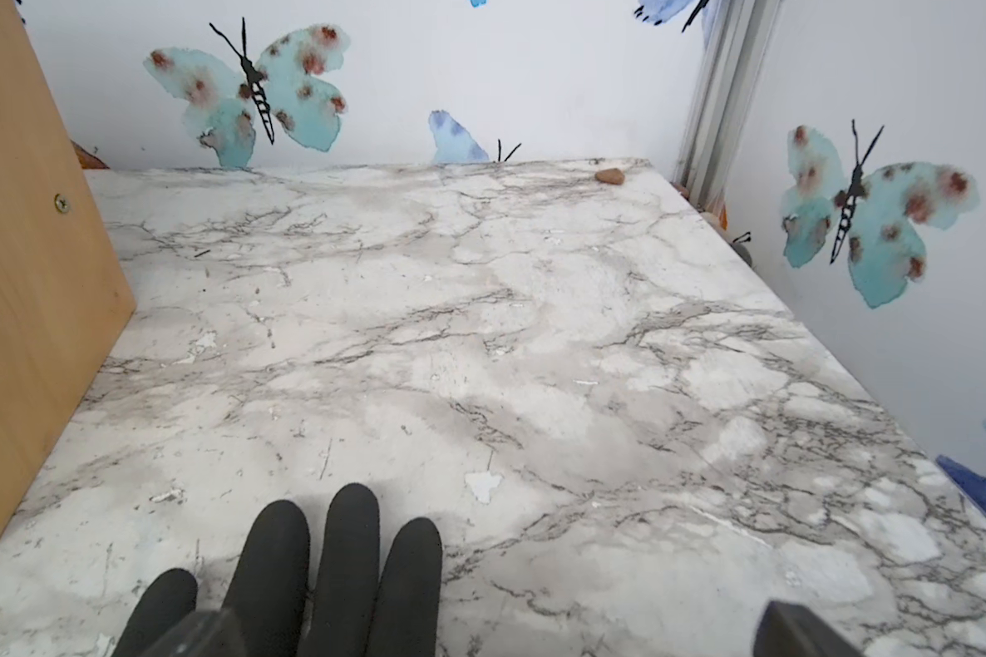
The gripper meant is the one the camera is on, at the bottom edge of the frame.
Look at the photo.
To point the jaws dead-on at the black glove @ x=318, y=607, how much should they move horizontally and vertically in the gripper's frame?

2.0 inches to the left, then 2.4 inches down

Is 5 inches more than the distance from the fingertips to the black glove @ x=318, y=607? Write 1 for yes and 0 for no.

1

